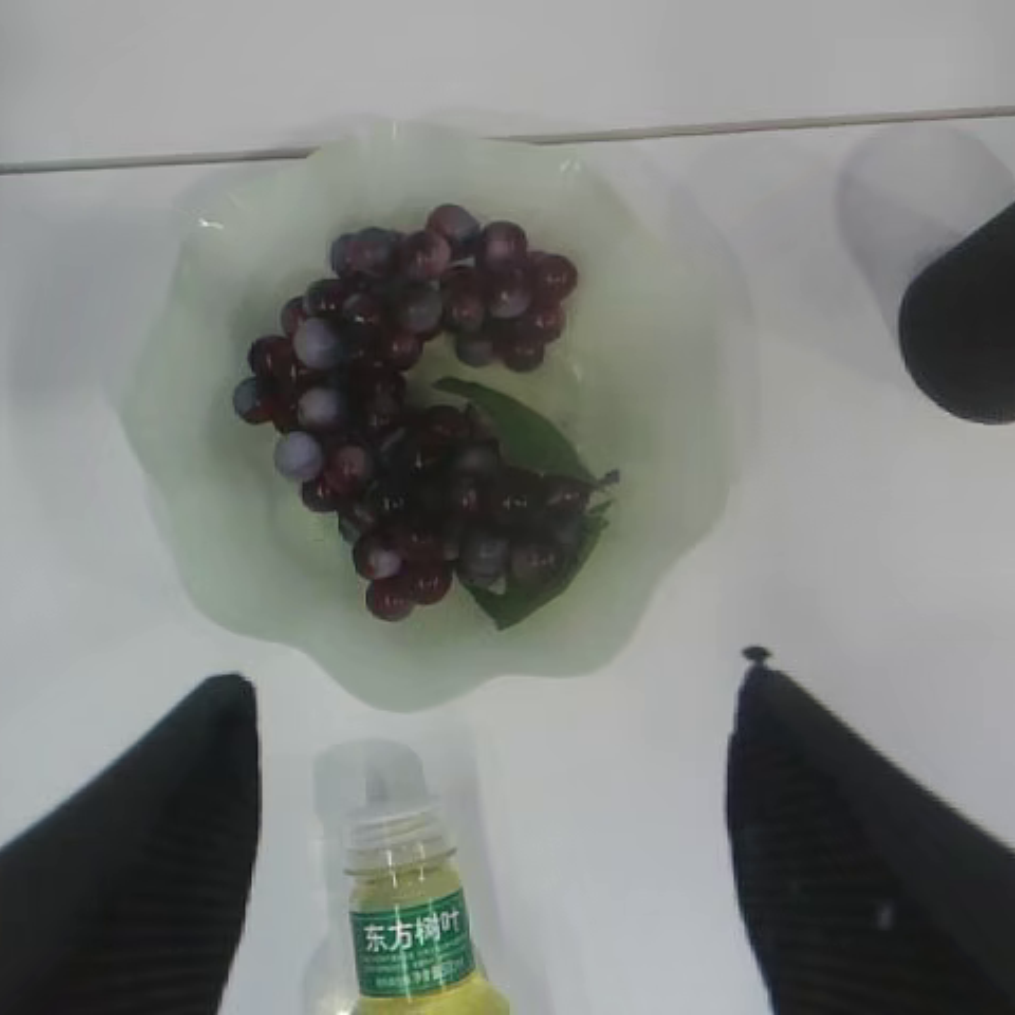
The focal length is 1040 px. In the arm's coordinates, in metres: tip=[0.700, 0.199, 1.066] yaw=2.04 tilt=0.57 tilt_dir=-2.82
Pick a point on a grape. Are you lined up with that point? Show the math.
Grape: at (318, 343)
Going straight down, the gripper lands at: (416, 698)
Error right in the image: about -0.037 m
Error up in the image: about 0.123 m
Image right, in the arm's axes = (cos(yaw), sin(yaw)) = (cos(2.04), sin(2.04)) = (-0.452, 0.892)
Image up, in the arm's axes = (-sin(yaw), cos(yaw)) = (-0.892, -0.452)
Move = error right * image right + error up * image up = -0.037 * (-0.452, 0.892) + 0.123 * (-0.892, -0.452) = (-0.093, -0.089) m
Goal = tip + move = (0.700, 0.199) + (-0.093, -0.089) = (0.607, 0.110) m
Length of the move = sqrt((-0.093)^2 + (-0.089)^2) = 0.129 m
Lined up (within 0.02 m)? 0.129 >= 0.02, so no
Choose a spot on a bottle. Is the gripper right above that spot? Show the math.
Bottle: at (407, 903)
Going straight down, the gripper lands at: (416, 698)
Error right in the image: about -0.001 m
Error up in the image: about -0.067 m
Image right, in the arm's axes = (cos(yaw), sin(yaw)) = (cos(2.04), sin(2.04)) = (-0.452, 0.892)
Image up, in the arm's axes = (-sin(yaw), cos(yaw)) = (-0.892, -0.452)
Move = error right * image right + error up * image up = -0.001 * (-0.452, 0.892) + (-0.067) * (-0.892, -0.452) = (0.060, 0.029) m
Goal = tip + move = (0.700, 0.199) + (0.060, 0.029) = (0.760, 0.228) m
Length of the move = sqrt(0.060^2 + 0.029^2) = 0.067 m
Lined up (within 0.02 m)? 0.067 >= 0.02, so no
